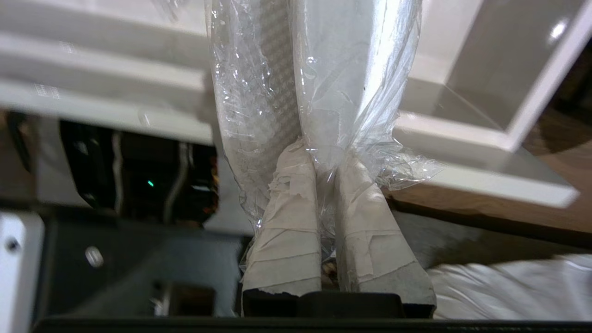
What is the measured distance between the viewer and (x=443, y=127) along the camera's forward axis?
271 mm

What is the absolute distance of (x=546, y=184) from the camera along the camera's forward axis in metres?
0.233

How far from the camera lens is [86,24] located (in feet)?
1.064

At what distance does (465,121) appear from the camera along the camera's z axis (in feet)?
0.912

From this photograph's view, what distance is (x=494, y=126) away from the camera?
0.917 ft

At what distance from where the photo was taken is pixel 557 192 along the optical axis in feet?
0.766
